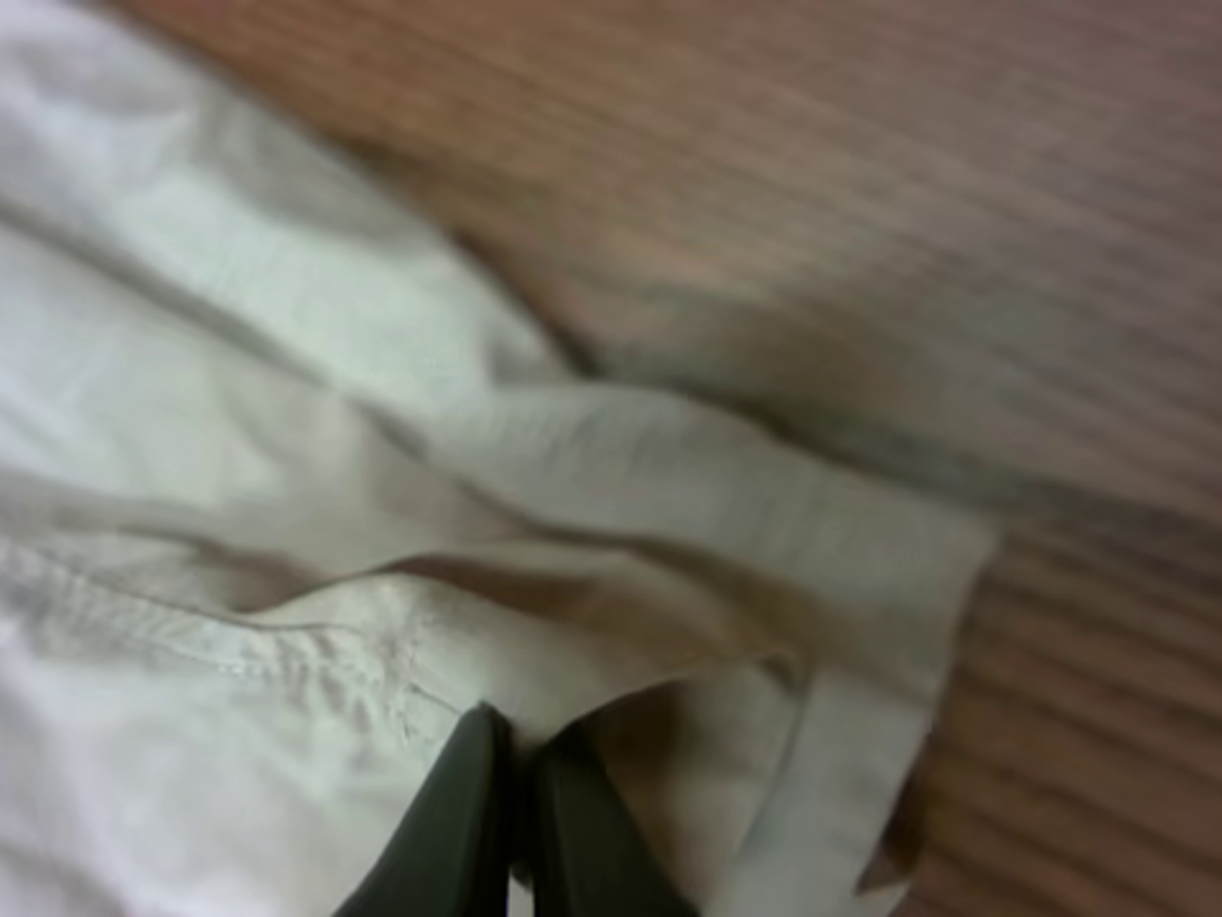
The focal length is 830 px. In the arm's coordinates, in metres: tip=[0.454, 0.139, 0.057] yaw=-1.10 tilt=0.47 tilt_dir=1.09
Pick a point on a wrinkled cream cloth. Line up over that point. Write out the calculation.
Wrinkled cream cloth: pixel (187, 500)
Going straight down, the gripper lands at: (601, 640)
Error right in the picture ≈ -0.092 m
Error up in the picture ≈ 0.020 m
Picture right, in the arm's axes = (cos(yaw), sin(yaw)) = (cos(-1.10), sin(-1.10)) = (0.454, -0.891)
Picture up, in the arm's axes = (-sin(yaw), cos(yaw)) = (0.891, 0.454)
Move = error right × picture right + error up × picture up = -0.092 × (0.454, -0.891) + 0.020 × (0.891, 0.454) = (-0.024, 0.091) m
Target = tip + move = (0.454, 0.139) + (-0.024, 0.091) = (0.430, 0.230) m
Distance to move = √((-0.024)² + 0.091²) = 0.094 m
Lined up to begin with (within 0.02 m)? 0.094 ≥ 0.02, so no
